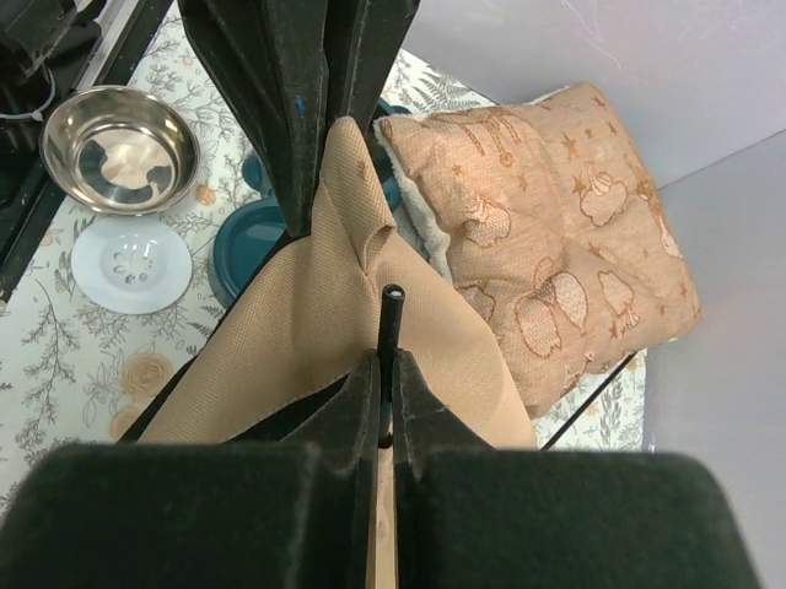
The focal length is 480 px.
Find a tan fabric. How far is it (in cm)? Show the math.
Location: (538, 195)
Endpoints: (483, 108), (614, 362)
Size in pixels = √((614 - 483)² + (362 - 108)²) = 286 px
True size ≈ 30.7 cm
Depth = focal length × true size / size in pixels = 480 × 30.7 / 286 = 51.5 cm
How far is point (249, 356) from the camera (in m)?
0.154
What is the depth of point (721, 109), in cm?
61.6
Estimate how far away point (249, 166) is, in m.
0.474
